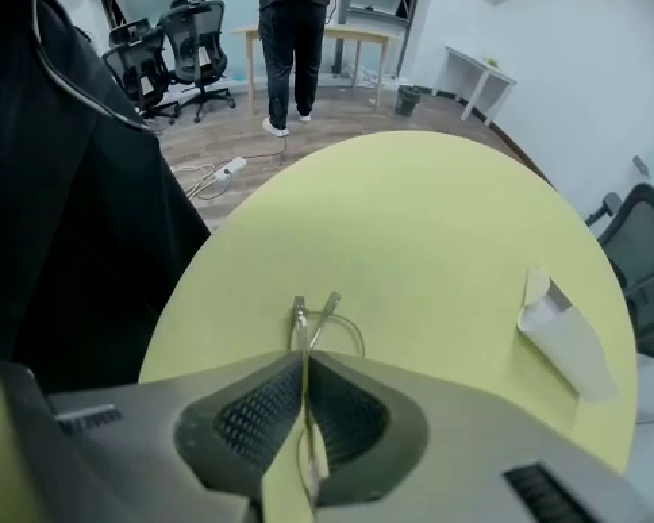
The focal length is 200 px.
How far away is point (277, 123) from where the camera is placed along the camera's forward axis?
4.218 feet

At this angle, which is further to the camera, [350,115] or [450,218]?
[350,115]

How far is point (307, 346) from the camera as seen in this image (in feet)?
0.479

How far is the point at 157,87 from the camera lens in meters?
1.030

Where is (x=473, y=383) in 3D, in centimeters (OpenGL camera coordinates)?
(12.5, -10.2, -14.1)

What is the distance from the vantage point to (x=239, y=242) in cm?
17.3

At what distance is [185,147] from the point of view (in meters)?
1.208

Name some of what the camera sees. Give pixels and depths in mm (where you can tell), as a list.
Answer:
- case [561, 334]
- round yellow-green table [404, 219]: 204 mm

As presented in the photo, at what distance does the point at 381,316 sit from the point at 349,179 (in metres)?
0.153

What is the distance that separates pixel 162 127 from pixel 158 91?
0.349 metres

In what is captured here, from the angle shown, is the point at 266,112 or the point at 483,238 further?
the point at 266,112

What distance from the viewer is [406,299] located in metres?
0.168

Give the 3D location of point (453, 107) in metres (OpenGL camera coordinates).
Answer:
(1.769, 2.027, -2.117)

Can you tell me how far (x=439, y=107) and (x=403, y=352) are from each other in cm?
306.3

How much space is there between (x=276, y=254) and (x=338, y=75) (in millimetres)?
2759

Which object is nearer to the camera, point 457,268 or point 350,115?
point 457,268

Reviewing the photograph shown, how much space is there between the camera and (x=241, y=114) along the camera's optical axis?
4.771 ft

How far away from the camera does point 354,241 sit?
186 mm
